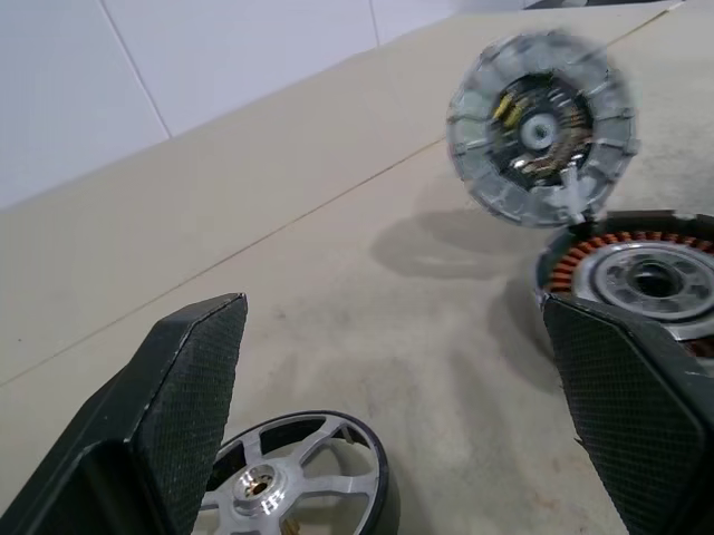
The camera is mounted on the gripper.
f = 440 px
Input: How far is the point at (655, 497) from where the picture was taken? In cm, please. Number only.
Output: 6.5
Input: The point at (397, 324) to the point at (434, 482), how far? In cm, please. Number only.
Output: 8.5
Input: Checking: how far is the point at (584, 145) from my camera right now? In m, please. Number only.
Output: 0.188
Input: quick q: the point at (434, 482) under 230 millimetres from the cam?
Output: yep
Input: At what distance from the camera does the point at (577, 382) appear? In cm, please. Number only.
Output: 8.8
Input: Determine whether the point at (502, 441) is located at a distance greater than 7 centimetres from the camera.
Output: yep
